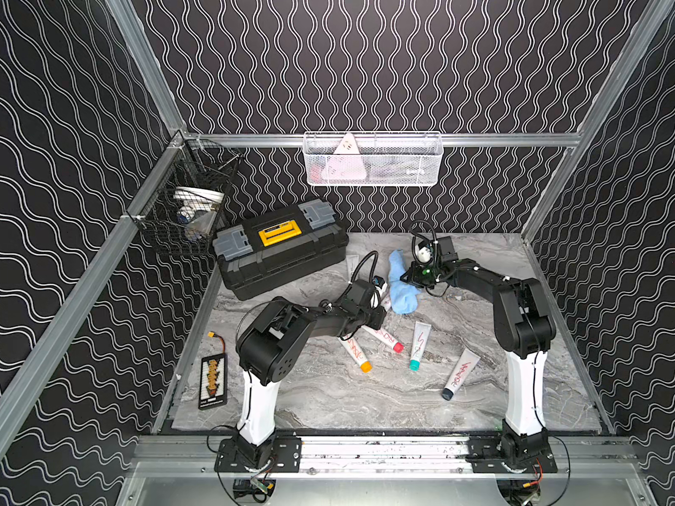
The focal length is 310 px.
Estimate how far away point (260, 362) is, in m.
0.525
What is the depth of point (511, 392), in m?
0.652
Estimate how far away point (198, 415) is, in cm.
82.0
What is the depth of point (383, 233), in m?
1.244
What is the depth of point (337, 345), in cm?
93.7
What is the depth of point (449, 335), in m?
0.964
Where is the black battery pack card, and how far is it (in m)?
(214, 394), 0.839 m
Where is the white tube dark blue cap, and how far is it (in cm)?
(469, 359), 91.0 cm
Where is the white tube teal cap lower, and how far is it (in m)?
(422, 330), 0.962 m
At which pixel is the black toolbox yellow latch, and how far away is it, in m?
(276, 250), 0.963 m
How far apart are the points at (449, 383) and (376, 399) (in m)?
0.201
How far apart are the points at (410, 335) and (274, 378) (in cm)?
53.0
